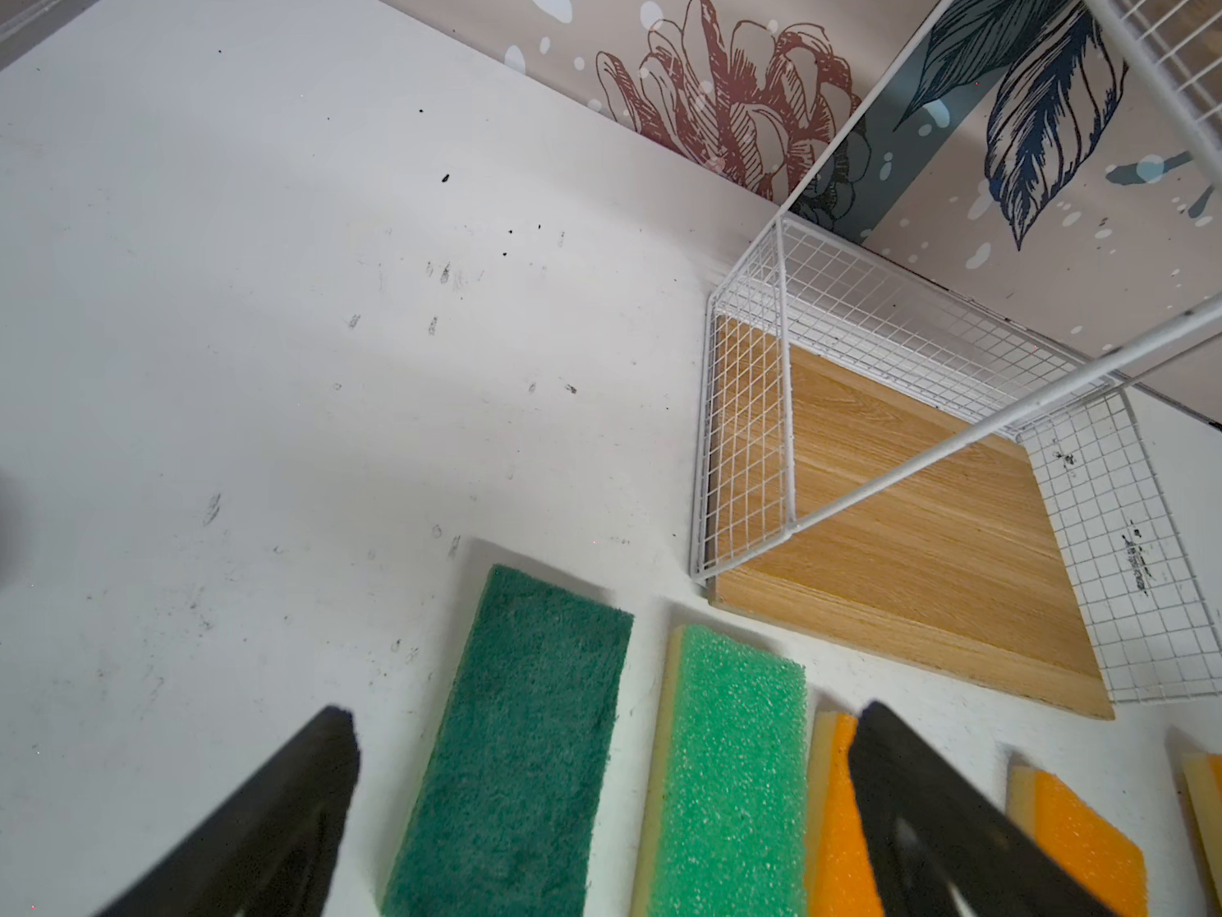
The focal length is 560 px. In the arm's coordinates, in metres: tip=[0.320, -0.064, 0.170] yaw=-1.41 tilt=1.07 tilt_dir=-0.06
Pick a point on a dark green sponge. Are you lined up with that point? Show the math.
Dark green sponge: at (497, 840)
Spot straight below the gripper: (453, 761)
Gap right in the picture ≈ 0.019 m
Gap up in the picture ≈ -0.023 m
Picture right, in the arm's axes = (cos(yaw), sin(yaw)) = (cos(-1.41), sin(-1.41)) = (0.160, -0.987)
Picture up, in the arm's axes = (-sin(yaw), cos(yaw)) = (0.987, 0.160)
Move = gap right × picture right + gap up × picture up = 0.019 × (0.160, -0.987) + (-0.023) × (0.987, 0.160) = (-0.020, -0.022) m
Goal = tip + move = (0.320, -0.064) + (-0.020, -0.022) = (0.300, -0.086) m
Length of the move = √((-0.020)² + (-0.022)²) = 0.030 m
Lined up (within 0.02 m)? 0.030 ≥ 0.02, so no
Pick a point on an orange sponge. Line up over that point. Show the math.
Orange sponge: at (1082, 843)
Spot straight below the gripper: (453, 761)
Gap right in the picture ≈ 0.335 m
Gap up in the picture ≈ -0.034 m
Picture right, in the arm's axes = (cos(yaw), sin(yaw)) = (cos(-1.41), sin(-1.41)) = (0.160, -0.987)
Picture up, in the arm's axes = (-sin(yaw), cos(yaw)) = (0.987, 0.160)
Move = gap right × picture right + gap up × picture up = 0.335 × (0.160, -0.987) + (-0.034) × (0.987, 0.160) = (0.020, -0.336) m
Goal = tip + move = (0.320, -0.064) + (0.020, -0.336) = (0.340, -0.400) m
Length of the move = √(0.020² + (-0.336)²) = 0.337 m
Lined up before the move (within 0.02 m)? 0.337 ≥ 0.02, so no
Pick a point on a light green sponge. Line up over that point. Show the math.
Light green sponge: at (721, 860)
Spot straight below the gripper: (453, 761)
Gap right in the picture ≈ 0.111 m
Gap up in the picture ≈ -0.032 m
Picture right, in the arm's axes = (cos(yaw), sin(yaw)) = (cos(-1.41), sin(-1.41)) = (0.160, -0.987)
Picture up, in the arm's axes = (-sin(yaw), cos(yaw)) = (0.987, 0.160)
Move = gap right × picture right + gap up × picture up = 0.111 × (0.160, -0.987) + (-0.032) × (0.987, 0.160) = (-0.014, -0.115) m
Goal = tip + move = (0.320, -0.064) + (-0.014, -0.115) = (0.306, -0.179) m
Length of the move = √((-0.014)² + (-0.115)²) = 0.116 m
Lined up before the move (within 0.02 m)? 0.116 ≥ 0.02, so no
